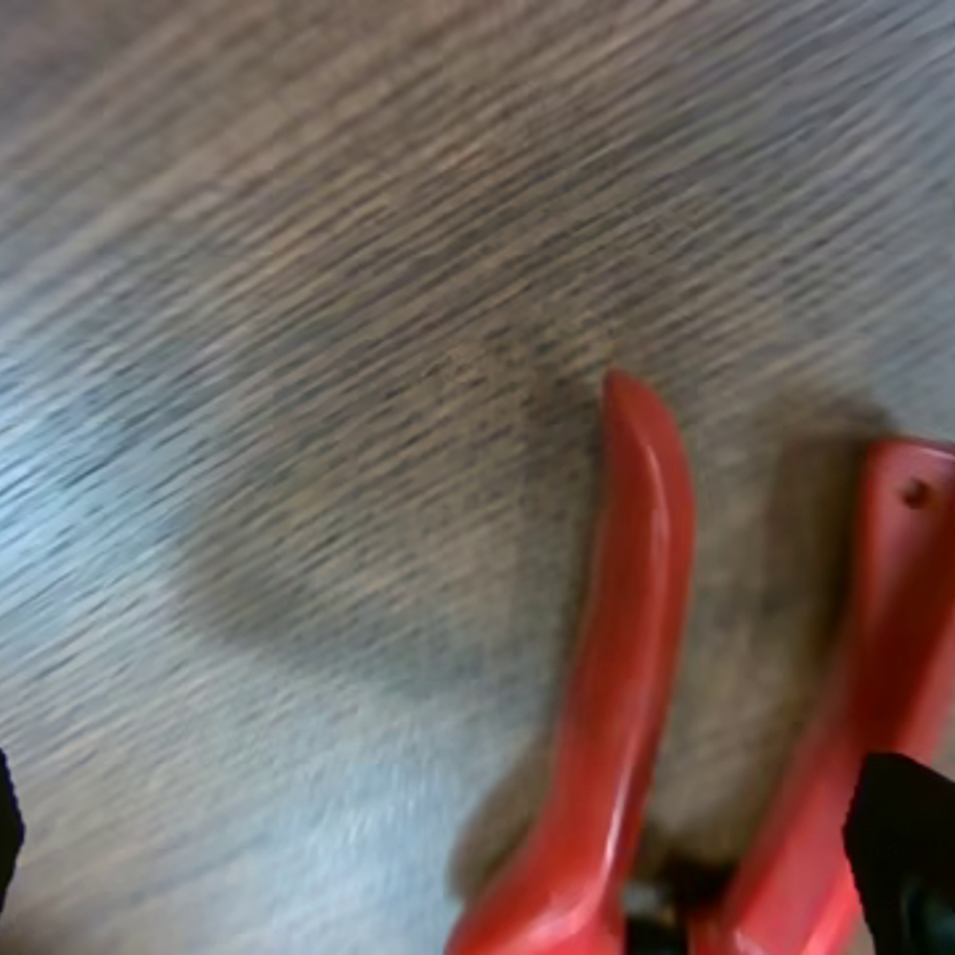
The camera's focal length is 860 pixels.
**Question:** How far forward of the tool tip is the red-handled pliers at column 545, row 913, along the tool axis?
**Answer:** Close to 0.3 inches.

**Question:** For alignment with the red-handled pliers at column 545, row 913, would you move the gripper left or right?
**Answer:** Right.

